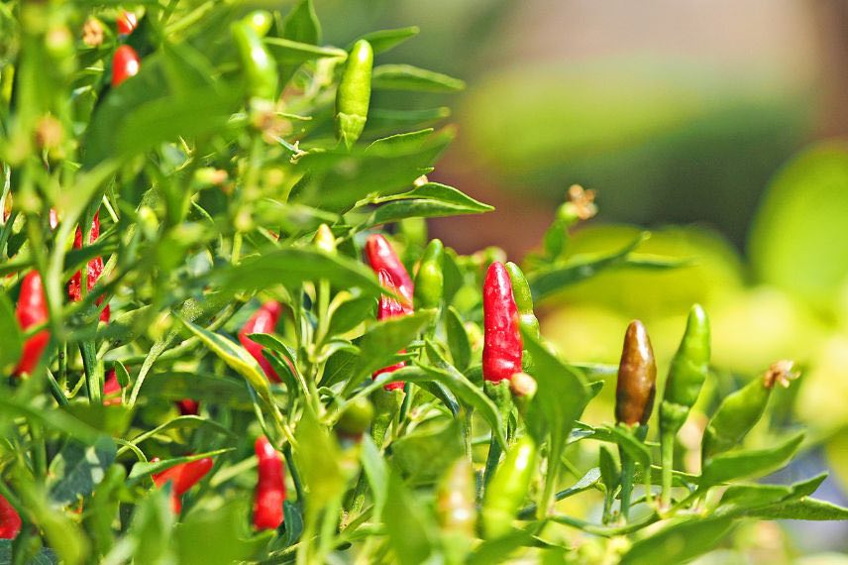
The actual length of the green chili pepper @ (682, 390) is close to 5 centimeters.
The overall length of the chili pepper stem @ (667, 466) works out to 2 centimeters.
